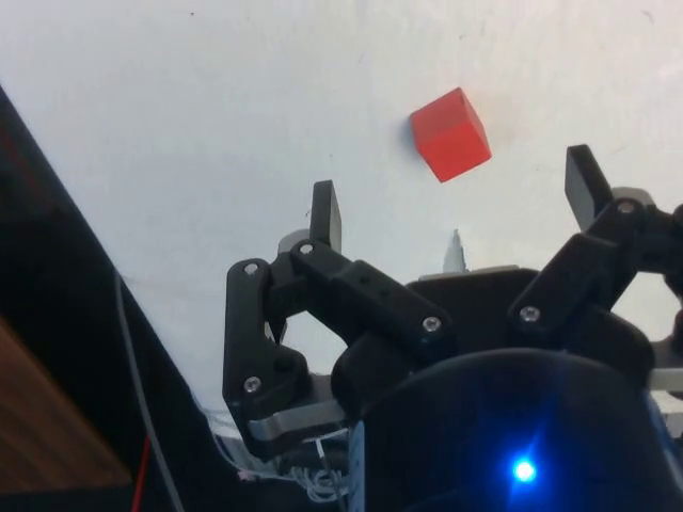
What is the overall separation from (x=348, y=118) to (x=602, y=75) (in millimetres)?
218

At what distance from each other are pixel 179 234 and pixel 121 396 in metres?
0.69

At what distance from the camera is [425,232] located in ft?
2.24

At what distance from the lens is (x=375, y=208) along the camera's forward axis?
0.66m

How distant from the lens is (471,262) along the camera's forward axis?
0.71 metres

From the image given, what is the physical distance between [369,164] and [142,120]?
0.684 feet

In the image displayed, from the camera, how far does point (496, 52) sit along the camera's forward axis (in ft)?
1.76

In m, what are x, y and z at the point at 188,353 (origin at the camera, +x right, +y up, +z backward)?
(-0.199, -0.110, -0.833)

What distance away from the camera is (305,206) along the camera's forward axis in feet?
2.14

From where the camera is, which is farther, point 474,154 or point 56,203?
point 56,203

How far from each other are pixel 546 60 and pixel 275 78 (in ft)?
0.74

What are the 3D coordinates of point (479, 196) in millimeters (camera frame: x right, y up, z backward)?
(136, 71, -649)

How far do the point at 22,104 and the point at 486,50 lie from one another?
395 millimetres

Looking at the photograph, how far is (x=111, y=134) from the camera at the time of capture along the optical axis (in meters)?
0.59

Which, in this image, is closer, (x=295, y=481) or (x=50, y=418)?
(x=50, y=418)

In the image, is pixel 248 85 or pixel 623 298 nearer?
pixel 248 85

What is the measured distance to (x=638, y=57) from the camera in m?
0.54

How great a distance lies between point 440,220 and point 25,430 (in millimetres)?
755

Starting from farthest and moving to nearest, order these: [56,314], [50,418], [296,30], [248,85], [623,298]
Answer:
[56,314] > [50,418] > [623,298] > [248,85] > [296,30]

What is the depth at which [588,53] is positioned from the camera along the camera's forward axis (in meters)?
0.54

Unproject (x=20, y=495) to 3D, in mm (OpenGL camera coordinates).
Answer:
(-578, -408, -1170)

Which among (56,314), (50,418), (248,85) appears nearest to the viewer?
(248,85)

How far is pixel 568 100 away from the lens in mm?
571
